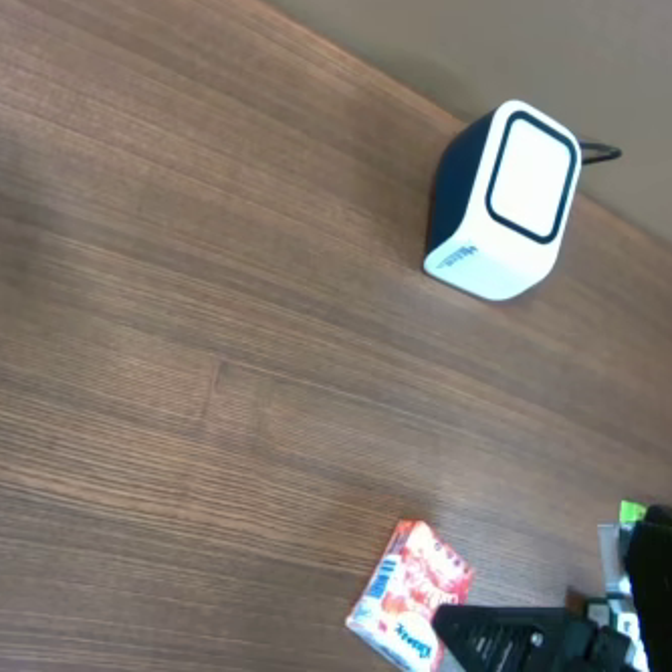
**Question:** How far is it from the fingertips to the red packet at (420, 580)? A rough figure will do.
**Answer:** roughly 13 inches

